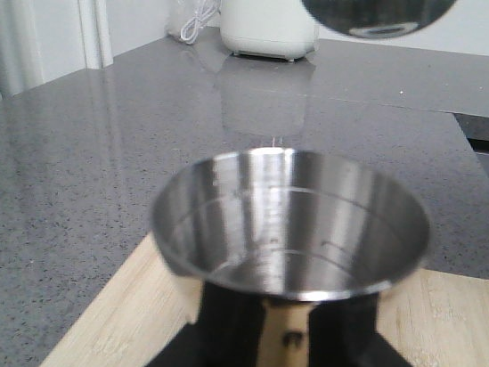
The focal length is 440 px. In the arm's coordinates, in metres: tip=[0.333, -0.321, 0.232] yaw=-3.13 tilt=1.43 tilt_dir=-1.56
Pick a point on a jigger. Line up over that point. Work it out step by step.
Jigger: pixel (292, 236)
Where the gripper would land: (276, 320)
Gap right in the image ≈ 0.002 m
Gap up in the image ≈ -0.006 m, after correcting for the viewing angle (in raw pixels, the point is above the landing spot)
Image right, in the arm's axes = (cos(yaw), sin(yaw)) = (cos(-3.13), sin(-3.13)) = (-1.000, -0.012)
Image up, in the arm's axes = (-sin(yaw), cos(yaw)) = (0.012, -1.000)
Move = gap right × image right + gap up × image up = 0.002 × (-1.000, -0.012) + (-0.006) × (0.012, -1.000) = (-0.002, 0.006) m
New position = tip + move = (0.333, -0.321) + (-0.002, 0.006) = (0.331, -0.315) m
Length of the move = √((-0.002)² + 0.006²) = 0.006 m
Lined up before the move (within 0.02 m)? 0.006 < 0.02, so yes
